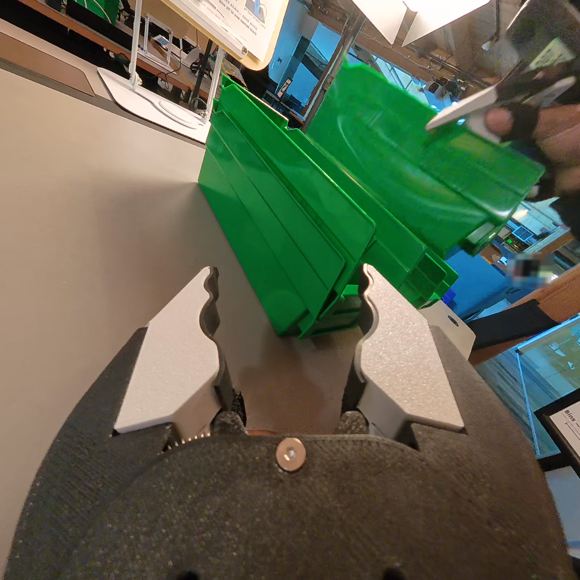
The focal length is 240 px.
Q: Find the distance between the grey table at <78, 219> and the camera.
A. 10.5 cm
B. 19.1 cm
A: B. 19.1 cm
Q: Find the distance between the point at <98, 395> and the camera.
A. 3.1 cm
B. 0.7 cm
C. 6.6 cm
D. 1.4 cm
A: C. 6.6 cm
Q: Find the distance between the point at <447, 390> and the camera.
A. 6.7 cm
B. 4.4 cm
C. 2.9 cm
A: A. 6.7 cm
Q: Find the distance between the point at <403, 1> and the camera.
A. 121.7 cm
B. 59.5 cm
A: B. 59.5 cm
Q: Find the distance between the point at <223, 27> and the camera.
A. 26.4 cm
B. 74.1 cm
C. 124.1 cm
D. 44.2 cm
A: D. 44.2 cm
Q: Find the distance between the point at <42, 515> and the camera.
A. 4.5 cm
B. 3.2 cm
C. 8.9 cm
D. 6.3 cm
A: A. 4.5 cm
